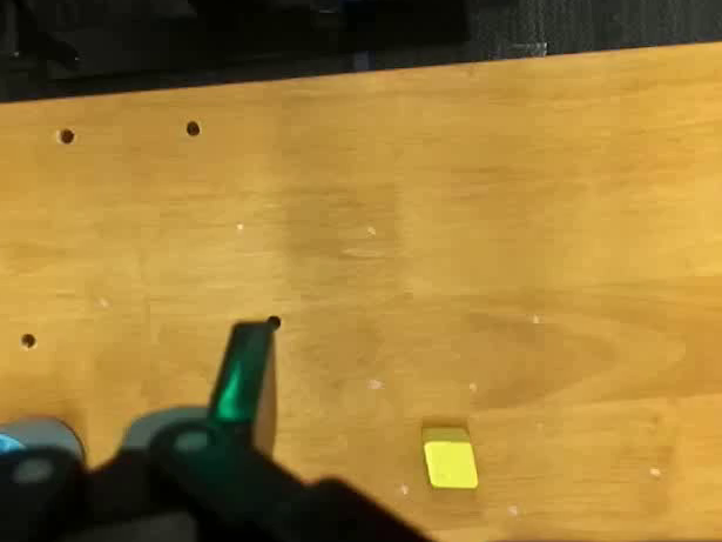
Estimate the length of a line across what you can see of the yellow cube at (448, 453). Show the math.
True size ≈ 4.0 cm
Endpoints: (444, 424), (454, 488)
Size in pixels = sqrt((454 - 444)^2 + (488 - 424)^2) = 65 px
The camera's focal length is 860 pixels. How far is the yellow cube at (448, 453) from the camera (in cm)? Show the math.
Distance from the camera = focal length * true size / size in pixels = 860 * 4.0 / 65 = 52.9 cm
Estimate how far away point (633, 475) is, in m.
0.555
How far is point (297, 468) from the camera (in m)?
0.560
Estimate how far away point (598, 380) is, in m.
0.550
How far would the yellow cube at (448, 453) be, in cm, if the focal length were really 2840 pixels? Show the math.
Distance from the camera = focal length * true size / size in pixels = 2840 * 4.0 / 65 = 174.8 cm
